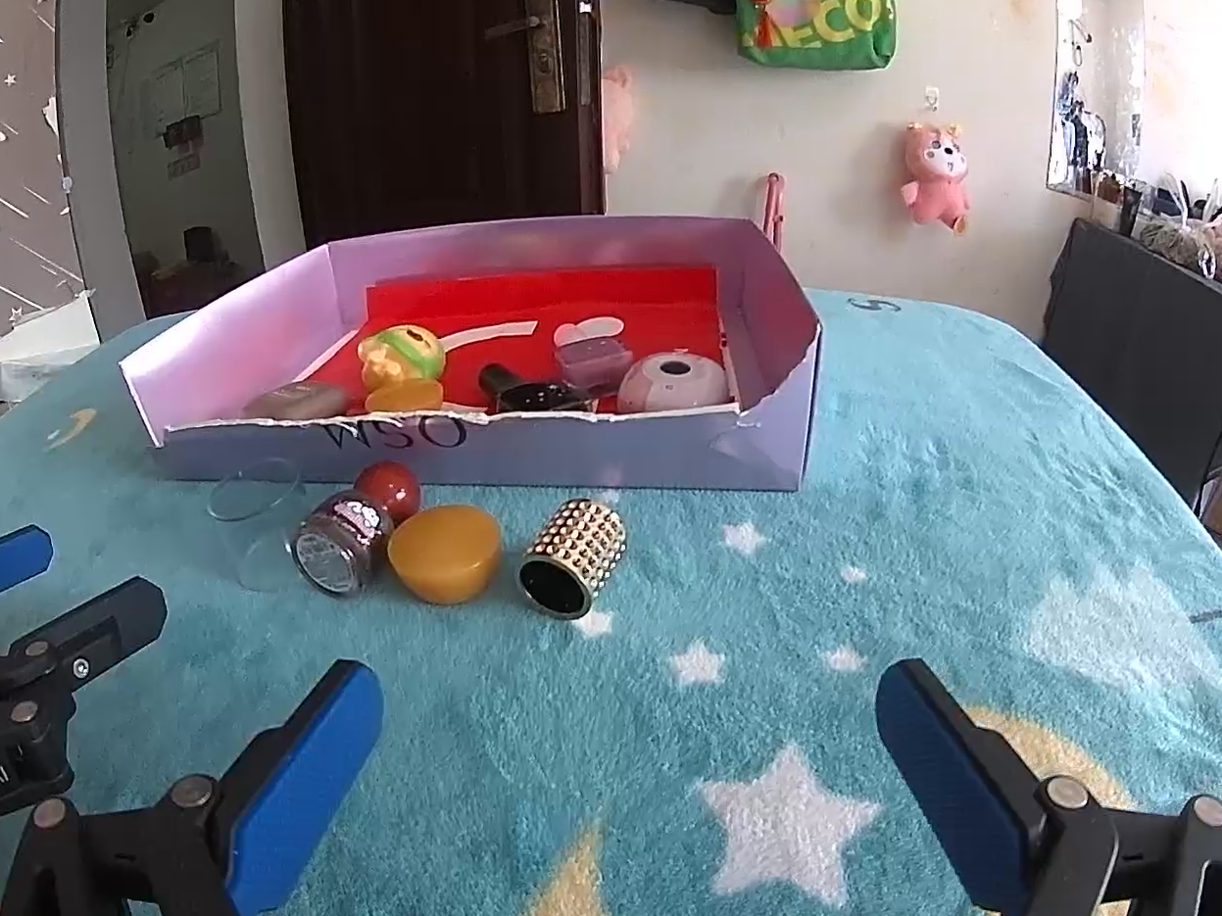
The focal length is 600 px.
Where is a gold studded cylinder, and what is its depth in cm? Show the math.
Location: (577, 558)
Edges: (540, 610), (605, 503)
Span in pixels = sqrt((605 - 540)**2 + (610 - 503)**2) = 125 px
Physical span ~ 3.7 cm
Depth = focal length * physical span / span in pixels = 600 * 3.7 / 125 = 17.8 cm
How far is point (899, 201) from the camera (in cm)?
111.1
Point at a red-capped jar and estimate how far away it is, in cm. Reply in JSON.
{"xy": [357, 534], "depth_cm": 17.7}
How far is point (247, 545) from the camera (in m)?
0.17
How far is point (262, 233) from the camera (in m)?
1.31
